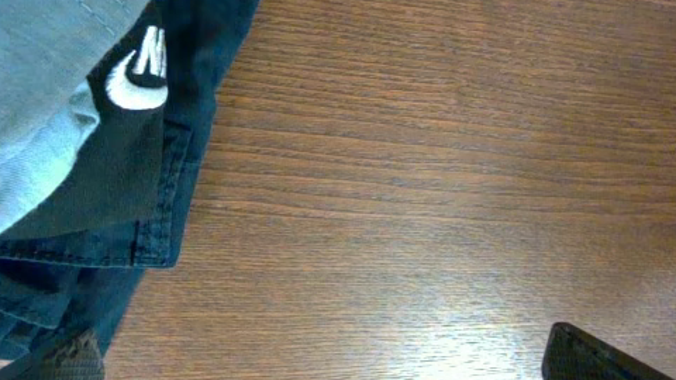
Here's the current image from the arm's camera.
the point at (396, 248) distance from viewpoint	0.208 m
the point at (389, 62) distance from viewpoint	0.189 m
the point at (437, 124) distance from viewpoint	0.200 m
